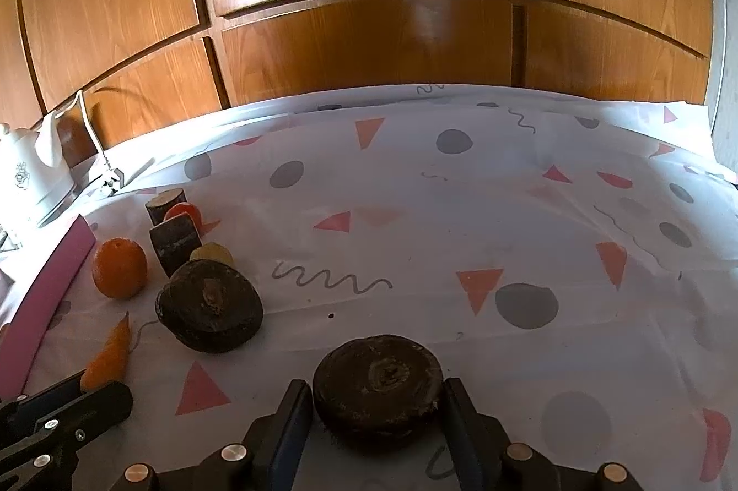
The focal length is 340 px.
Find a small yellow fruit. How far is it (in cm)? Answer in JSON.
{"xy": [213, 252], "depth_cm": 16.6}
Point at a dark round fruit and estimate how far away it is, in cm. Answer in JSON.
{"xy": [375, 388], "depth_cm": 10.5}
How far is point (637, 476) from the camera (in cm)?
8.3
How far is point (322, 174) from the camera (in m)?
0.249
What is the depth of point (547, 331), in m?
0.135
